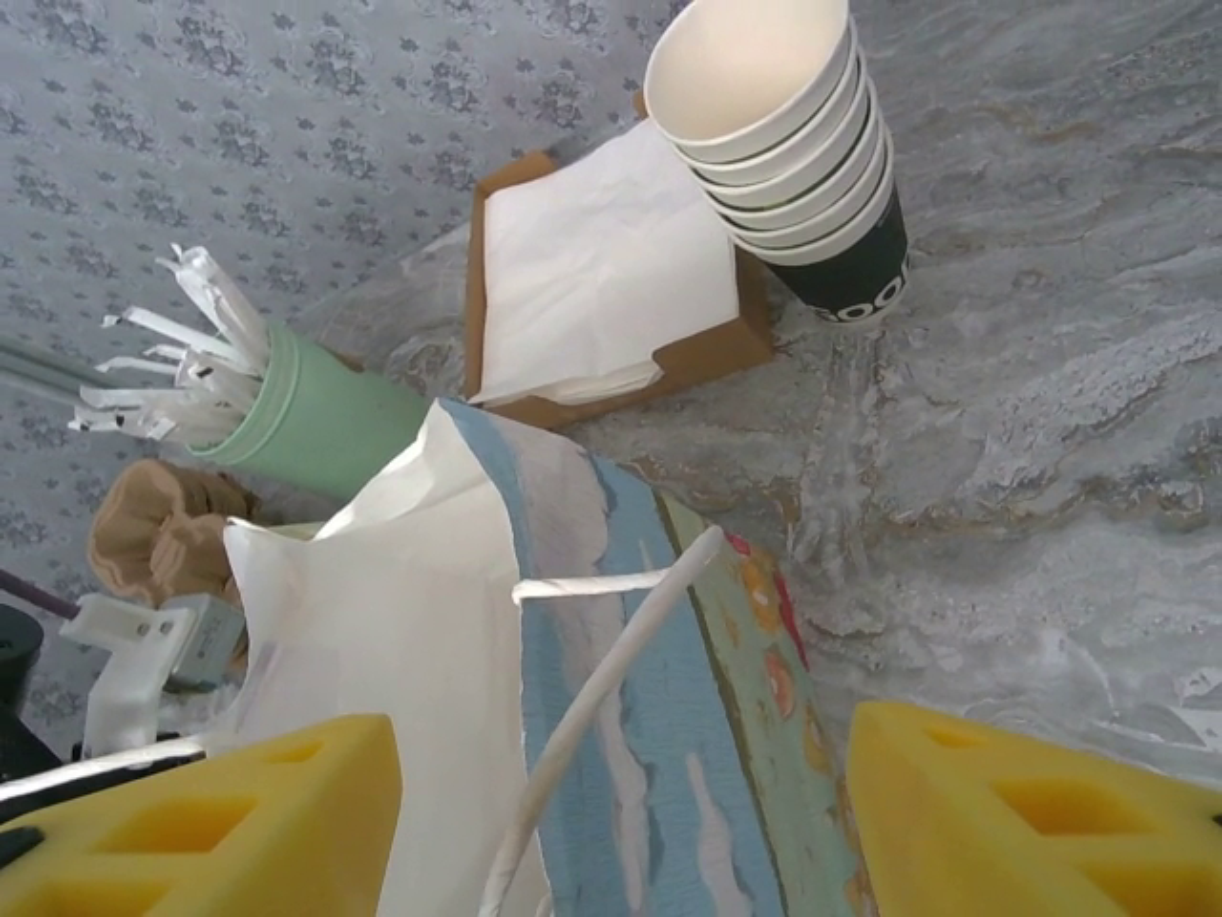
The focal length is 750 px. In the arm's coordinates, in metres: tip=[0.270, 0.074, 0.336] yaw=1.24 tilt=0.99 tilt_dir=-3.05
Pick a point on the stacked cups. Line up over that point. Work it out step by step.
Stacked cups: at (802, 153)
Going straight down, the gripper lands at: (991, 770)
Gap right in the picture ≈ 0.001 m
Gap up in the picture ≈ 0.232 m
Picture right, in the arm's axes = (cos(yaw), sin(yaw)) = (cos(1.24), sin(1.24)) = (0.325, 0.946)
Picture up, in the arm's axes = (-sin(yaw), cos(yaw)) = (-0.946, 0.325)
Move = gap right · picture right + gap up · picture up = 0.001 · (0.325, 0.946) + 0.232 · (-0.946, 0.325) = (-0.219, 0.076) m
New position = tip + move = (0.270, 0.074) + (-0.219, 0.076) = (0.051, 0.150) m
Length of the move = √((-0.219)² + 0.076²) = 0.232 m
Lined up before moving (within 0.02 m)? 0.232 ≥ 0.02, so no
